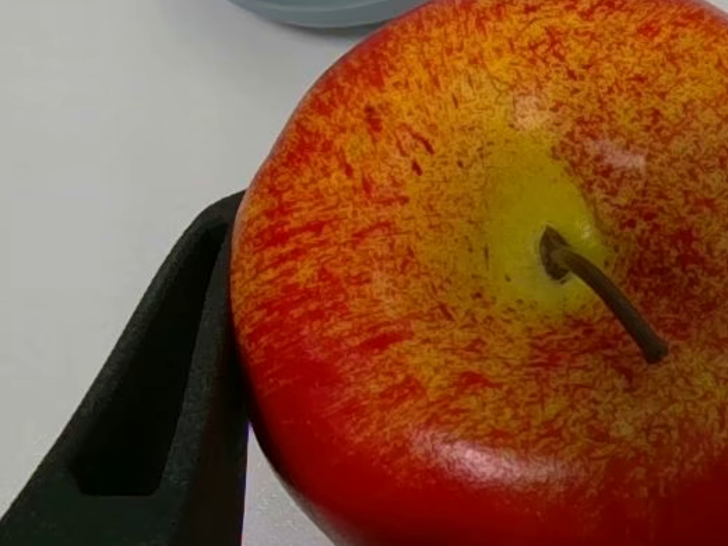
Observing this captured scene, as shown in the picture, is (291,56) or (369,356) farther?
(291,56)

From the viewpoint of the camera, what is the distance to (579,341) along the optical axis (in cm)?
8.6

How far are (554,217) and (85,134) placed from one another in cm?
16.5

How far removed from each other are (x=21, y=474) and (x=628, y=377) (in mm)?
152

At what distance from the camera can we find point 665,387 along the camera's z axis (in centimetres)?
8.3

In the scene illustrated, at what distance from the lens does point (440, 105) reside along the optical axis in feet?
0.320

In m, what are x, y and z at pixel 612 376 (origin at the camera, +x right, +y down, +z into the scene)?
(0.024, 0.010, 0.084)

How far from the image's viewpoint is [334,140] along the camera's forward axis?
10.0cm

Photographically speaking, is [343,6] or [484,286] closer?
[484,286]

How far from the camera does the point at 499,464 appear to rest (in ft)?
0.269

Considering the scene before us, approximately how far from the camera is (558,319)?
0.087 m

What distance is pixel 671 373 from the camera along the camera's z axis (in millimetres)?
84

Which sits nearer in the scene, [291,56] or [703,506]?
[703,506]

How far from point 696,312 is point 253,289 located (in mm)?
47

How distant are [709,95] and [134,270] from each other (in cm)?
14.9

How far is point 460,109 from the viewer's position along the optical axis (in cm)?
9.7

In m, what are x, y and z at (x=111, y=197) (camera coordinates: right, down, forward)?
(-0.059, -0.018, 0.220)

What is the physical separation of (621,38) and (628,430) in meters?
0.044

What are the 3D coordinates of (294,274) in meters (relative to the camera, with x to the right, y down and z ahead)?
(-0.007, 0.000, 0.096)

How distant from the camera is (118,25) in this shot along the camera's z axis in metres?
0.240

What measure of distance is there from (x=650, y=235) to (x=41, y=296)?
160 mm
